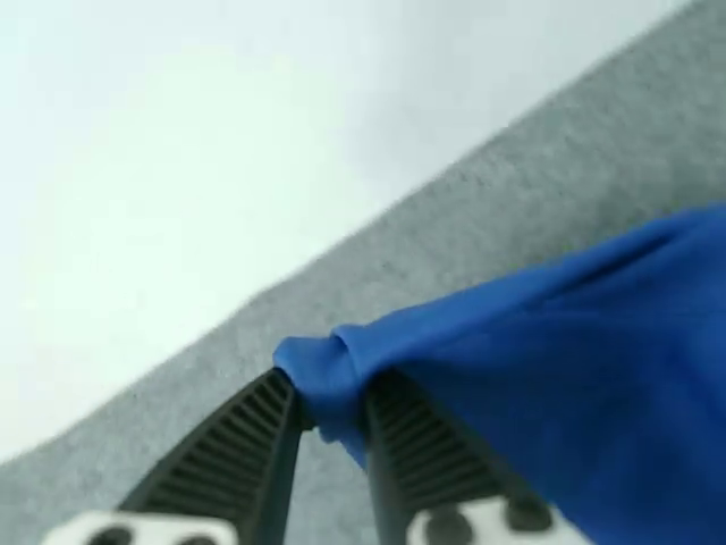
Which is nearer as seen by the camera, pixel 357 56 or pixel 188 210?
pixel 357 56

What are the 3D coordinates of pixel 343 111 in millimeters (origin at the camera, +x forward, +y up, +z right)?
(303, 96, -11)

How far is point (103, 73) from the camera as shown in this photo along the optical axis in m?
0.247

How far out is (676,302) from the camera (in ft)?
0.664

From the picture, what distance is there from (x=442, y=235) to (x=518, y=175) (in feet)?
0.201

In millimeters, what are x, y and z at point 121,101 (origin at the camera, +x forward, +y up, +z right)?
(257, 86, -120)

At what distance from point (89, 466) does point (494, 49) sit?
0.416 meters

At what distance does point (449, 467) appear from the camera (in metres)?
0.089

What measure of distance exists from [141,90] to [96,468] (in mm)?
290

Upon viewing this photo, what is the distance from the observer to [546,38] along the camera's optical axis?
0.321 m

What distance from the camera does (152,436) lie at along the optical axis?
1.242 ft

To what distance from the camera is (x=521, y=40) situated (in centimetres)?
31.7

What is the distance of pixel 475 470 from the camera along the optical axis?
87 millimetres

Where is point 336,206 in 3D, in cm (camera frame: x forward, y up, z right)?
(35.1, 4.7, -1.7)

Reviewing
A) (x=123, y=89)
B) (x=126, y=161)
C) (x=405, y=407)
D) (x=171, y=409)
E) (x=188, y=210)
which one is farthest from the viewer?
(x=171, y=409)

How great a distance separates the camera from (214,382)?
0.373 metres

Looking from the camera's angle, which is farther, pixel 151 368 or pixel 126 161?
pixel 151 368

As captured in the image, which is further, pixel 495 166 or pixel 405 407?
pixel 495 166

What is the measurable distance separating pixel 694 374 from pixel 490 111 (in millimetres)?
205

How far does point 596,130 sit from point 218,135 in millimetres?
227

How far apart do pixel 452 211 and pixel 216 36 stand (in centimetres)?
17.6

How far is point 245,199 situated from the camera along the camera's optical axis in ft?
1.059

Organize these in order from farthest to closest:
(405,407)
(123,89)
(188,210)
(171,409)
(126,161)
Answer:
(171,409)
(188,210)
(126,161)
(123,89)
(405,407)
